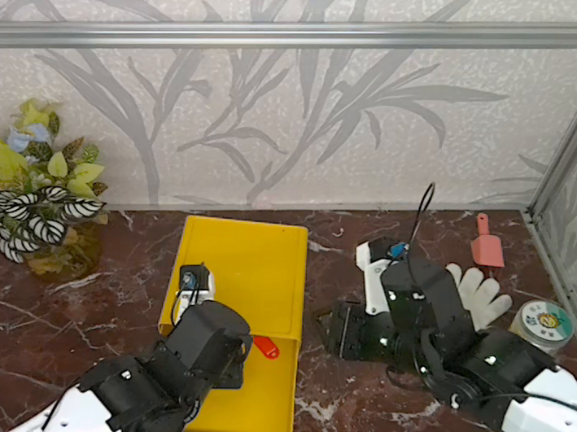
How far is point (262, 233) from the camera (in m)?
0.892
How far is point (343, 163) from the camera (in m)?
1.195
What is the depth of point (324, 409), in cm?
95.3
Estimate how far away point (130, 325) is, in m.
1.060
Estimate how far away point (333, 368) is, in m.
1.003
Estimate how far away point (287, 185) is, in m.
1.237
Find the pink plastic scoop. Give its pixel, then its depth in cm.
(488, 252), 113.2 cm
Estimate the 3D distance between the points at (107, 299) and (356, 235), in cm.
50.1
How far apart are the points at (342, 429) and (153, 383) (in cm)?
46.8
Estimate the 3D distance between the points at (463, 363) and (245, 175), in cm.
73.9
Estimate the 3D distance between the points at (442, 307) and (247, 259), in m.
0.346
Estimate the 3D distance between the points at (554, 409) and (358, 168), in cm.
77.0
